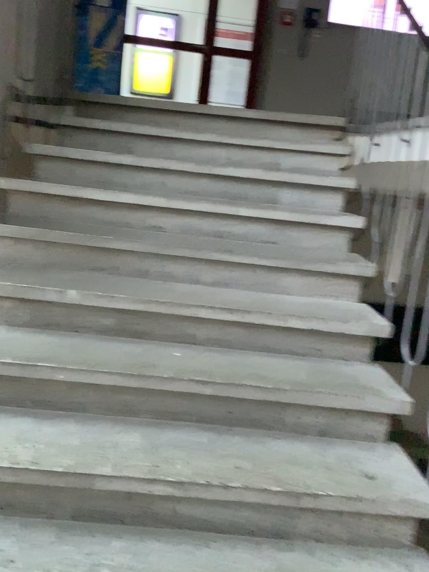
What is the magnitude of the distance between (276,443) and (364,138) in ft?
4.66

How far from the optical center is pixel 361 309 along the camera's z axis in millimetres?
2138

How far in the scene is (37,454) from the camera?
59.8 inches

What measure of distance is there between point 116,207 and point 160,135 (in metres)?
0.71

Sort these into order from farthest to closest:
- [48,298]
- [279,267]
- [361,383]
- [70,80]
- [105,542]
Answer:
1. [70,80]
2. [279,267]
3. [48,298]
4. [361,383]
5. [105,542]

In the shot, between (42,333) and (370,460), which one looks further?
(42,333)

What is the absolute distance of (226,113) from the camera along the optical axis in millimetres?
3216

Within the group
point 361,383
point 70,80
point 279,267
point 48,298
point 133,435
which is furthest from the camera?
point 70,80

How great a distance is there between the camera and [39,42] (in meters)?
4.35

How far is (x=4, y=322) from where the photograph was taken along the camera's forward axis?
1.99m

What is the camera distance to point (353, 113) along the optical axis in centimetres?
345

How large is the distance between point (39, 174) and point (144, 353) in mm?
1317

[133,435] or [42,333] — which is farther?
[42,333]

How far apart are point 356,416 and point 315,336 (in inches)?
13.7

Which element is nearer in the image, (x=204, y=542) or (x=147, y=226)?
(x=204, y=542)

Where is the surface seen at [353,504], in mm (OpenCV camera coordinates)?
(354, 556, 1500)

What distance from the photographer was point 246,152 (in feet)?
10.1

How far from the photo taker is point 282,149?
3.12 m

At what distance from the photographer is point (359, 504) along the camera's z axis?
4.93ft

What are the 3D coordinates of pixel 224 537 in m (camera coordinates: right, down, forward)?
(0.03, 0.66, 1.53)

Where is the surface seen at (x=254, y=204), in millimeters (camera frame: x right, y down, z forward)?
(183, -374, 2687)

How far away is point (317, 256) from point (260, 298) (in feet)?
1.34

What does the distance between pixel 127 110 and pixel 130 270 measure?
54.8 inches
